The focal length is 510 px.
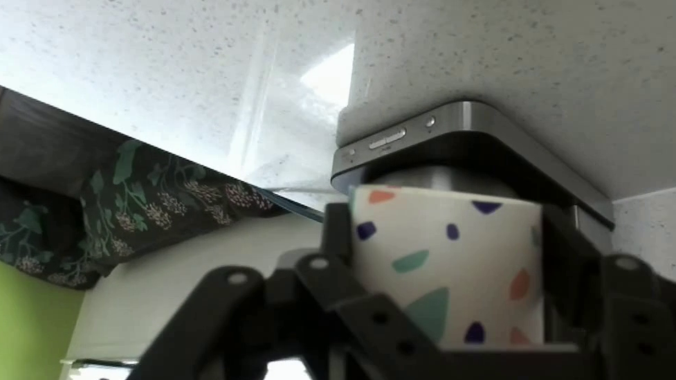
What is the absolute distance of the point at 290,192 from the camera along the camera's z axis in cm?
61.5

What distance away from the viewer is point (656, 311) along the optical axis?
0.097 metres

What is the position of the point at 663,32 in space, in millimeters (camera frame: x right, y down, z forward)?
(204, -99, 312)

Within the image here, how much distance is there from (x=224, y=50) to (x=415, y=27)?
0.143 metres

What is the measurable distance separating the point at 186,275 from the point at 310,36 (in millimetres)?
1266

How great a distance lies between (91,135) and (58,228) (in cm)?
59.5

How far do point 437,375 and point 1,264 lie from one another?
222.8cm

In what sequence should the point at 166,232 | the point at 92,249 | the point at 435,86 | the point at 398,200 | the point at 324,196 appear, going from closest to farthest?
the point at 398,200 < the point at 435,86 < the point at 324,196 < the point at 166,232 < the point at 92,249

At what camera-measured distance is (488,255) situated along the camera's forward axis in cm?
14.2

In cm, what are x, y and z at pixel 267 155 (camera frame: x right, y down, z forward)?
(-7.4, -3.6, 52.9)

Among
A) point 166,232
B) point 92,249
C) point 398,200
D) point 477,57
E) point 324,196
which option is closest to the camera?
point 398,200

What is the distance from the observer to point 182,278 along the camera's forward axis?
1.502 meters

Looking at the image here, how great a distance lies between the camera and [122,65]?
407 mm

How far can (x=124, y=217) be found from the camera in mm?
1374

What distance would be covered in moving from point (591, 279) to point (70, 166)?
70.64 inches

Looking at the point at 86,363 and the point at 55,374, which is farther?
the point at 55,374

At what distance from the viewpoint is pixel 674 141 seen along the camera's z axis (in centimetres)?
42.6

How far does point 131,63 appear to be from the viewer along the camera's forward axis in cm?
40.4

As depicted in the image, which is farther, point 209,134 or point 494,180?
point 209,134

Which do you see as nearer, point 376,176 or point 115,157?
point 376,176

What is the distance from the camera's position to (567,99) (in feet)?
1.267

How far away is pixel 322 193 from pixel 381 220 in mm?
458

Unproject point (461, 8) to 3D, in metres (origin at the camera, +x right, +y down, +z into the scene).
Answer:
(0.077, -0.113, 0.312)
